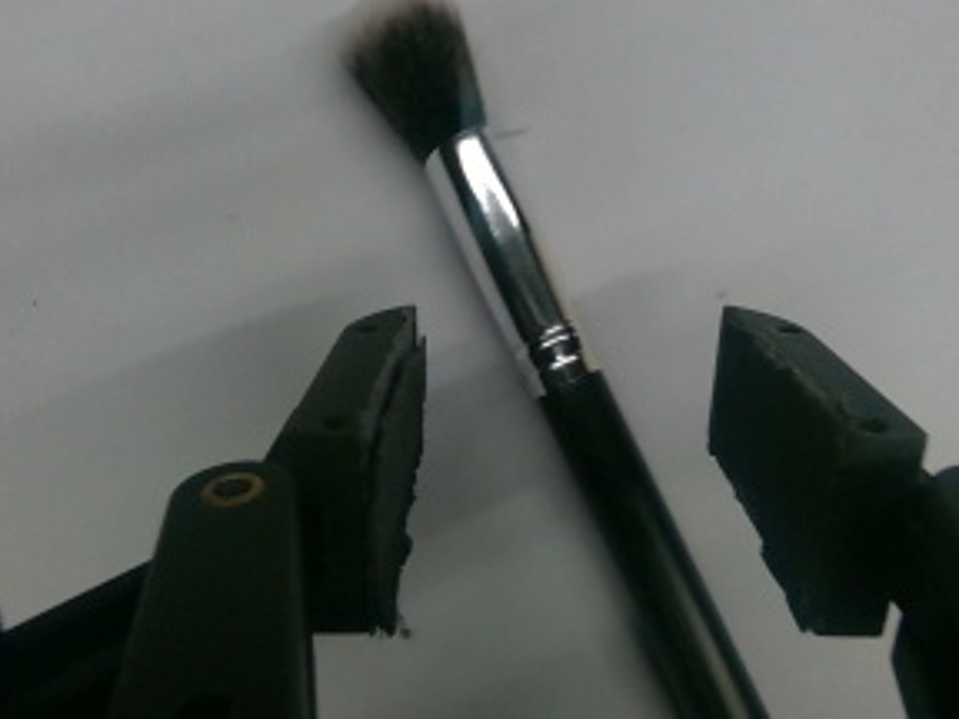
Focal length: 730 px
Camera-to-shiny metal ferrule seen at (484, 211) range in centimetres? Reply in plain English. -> The distance from the camera to the shiny metal ferrule seen at (484, 211) is 13 cm.
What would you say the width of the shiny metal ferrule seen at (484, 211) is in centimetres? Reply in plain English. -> The shiny metal ferrule seen at (484, 211) has a width of 1 cm.
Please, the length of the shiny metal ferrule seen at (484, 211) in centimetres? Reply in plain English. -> Tip to tip, the shiny metal ferrule seen at (484, 211) measures about 5 cm.
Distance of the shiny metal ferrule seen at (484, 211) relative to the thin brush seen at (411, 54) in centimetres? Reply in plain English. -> The 3D distance between the thin brush seen at (411, 54) and the shiny metal ferrule seen at (484, 211) comes to 3 cm.
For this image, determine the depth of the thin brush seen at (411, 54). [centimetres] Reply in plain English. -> The thin brush seen at (411, 54) sits 13 cm from the camera.
